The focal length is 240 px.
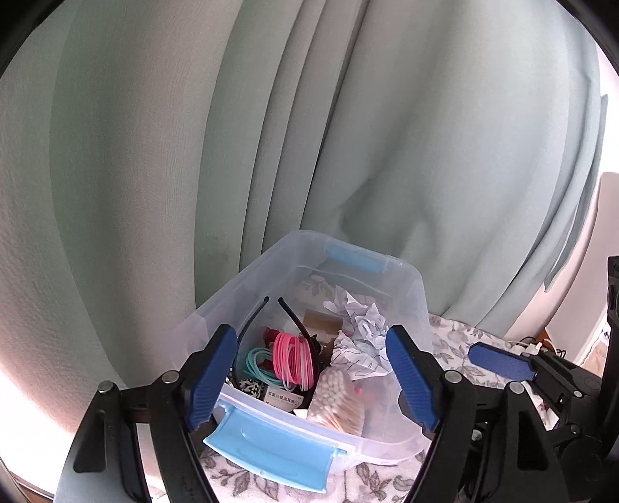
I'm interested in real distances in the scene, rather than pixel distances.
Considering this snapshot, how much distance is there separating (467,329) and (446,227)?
11.58 inches

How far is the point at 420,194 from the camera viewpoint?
47.7cm

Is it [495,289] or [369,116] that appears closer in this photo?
[369,116]

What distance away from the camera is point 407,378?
0.079 meters

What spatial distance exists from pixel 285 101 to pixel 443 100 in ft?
1.032

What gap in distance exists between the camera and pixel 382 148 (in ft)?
1.482

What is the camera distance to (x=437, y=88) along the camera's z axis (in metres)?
0.362

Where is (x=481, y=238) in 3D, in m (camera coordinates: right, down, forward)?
(0.407, -0.037, 0.474)

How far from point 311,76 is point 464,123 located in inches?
12.65

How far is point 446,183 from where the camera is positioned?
0.448 m

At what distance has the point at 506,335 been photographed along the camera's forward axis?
529 mm

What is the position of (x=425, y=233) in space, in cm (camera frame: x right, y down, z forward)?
(26.3, -4.4, 51.0)

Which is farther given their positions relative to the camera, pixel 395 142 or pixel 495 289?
pixel 495 289

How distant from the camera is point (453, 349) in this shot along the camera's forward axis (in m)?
0.474

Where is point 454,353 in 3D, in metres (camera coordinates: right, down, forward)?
(0.344, 0.235, 0.465)

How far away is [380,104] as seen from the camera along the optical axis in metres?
0.407

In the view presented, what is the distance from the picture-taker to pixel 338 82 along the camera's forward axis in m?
0.405

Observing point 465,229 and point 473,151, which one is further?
point 465,229

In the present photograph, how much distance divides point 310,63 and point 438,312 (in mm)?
688

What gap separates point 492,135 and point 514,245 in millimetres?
267

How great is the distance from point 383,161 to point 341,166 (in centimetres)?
8.9
